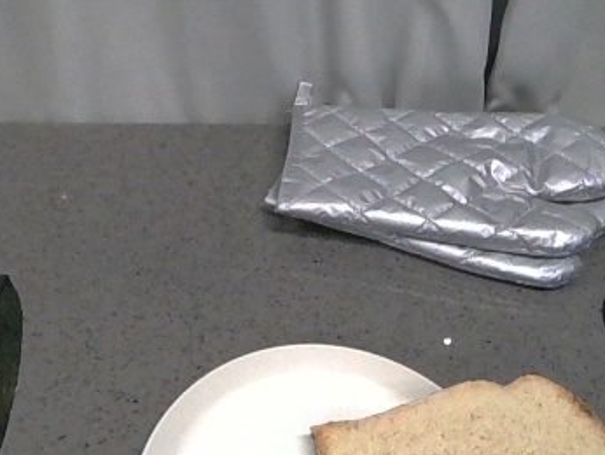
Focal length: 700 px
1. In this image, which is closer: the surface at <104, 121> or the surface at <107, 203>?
surface at <107, 203>
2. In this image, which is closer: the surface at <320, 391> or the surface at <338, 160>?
surface at <320, 391>
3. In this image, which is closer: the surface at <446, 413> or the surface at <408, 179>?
surface at <446, 413>
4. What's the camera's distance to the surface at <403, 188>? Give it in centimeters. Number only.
51.9
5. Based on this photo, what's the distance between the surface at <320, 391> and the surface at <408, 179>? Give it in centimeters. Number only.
18.7
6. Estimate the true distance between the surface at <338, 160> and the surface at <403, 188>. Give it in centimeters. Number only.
5.4
